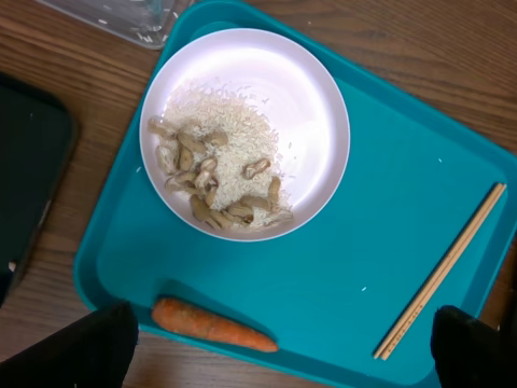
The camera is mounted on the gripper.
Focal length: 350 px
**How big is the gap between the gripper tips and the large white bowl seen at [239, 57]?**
Looks like 270 millimeters.

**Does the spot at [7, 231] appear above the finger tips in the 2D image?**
Yes.

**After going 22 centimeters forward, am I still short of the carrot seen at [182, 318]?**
No

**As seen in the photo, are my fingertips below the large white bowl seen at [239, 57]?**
Yes.

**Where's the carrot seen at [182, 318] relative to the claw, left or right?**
Left, I think.

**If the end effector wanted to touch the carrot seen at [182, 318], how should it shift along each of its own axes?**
You'd move 90 millimeters left, 160 millimeters down and 156 millimeters forward.

